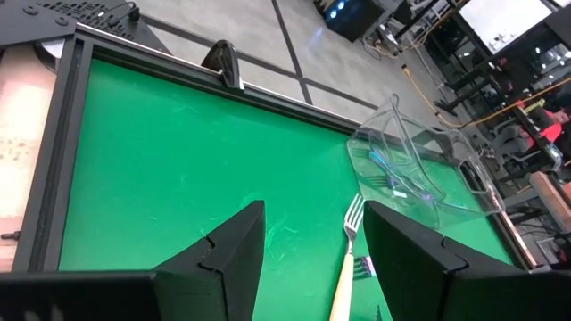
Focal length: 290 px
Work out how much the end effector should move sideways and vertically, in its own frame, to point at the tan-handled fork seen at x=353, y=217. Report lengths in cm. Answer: The alignment correction needed for the tan-handled fork seen at x=353, y=217 in the gripper's frame is 7.6 cm right and 14.4 cm down.
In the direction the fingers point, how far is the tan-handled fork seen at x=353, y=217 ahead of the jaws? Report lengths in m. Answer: The tan-handled fork seen at x=353, y=217 lies ahead of the gripper tips, along the gripper axis, by 0.242 m.
